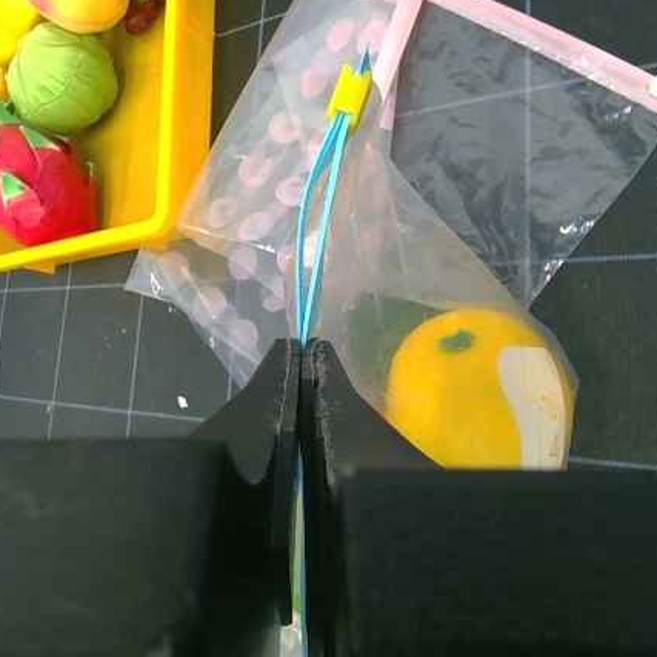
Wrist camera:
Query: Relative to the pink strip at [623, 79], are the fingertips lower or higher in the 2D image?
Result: Lower
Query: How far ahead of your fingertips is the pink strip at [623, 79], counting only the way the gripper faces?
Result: 8.7 in
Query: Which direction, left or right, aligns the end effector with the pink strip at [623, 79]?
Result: Right
